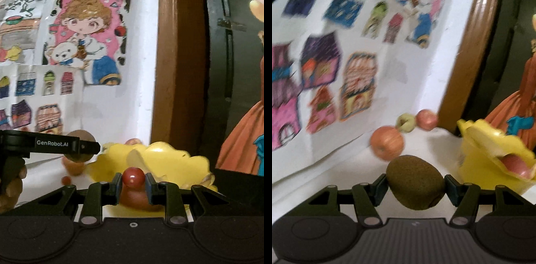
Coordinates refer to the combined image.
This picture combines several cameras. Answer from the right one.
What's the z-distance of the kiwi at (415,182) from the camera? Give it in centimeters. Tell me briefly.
The kiwi at (415,182) lies at roughly 11.8 centimeters from the camera.
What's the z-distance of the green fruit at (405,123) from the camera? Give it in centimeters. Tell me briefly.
The green fruit at (405,123) lies at roughly 39.5 centimeters from the camera.
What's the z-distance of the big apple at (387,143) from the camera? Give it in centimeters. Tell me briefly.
The big apple at (387,143) lies at roughly 26.4 centimeters from the camera.
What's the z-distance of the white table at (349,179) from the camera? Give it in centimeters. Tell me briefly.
The white table at (349,179) lies at roughly 22.3 centimeters from the camera.
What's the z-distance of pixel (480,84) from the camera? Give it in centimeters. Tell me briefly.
Pixel (480,84) lies at roughly 60.4 centimeters from the camera.
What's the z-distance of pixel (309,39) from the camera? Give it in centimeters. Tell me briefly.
Pixel (309,39) lies at roughly 11.3 centimeters from the camera.
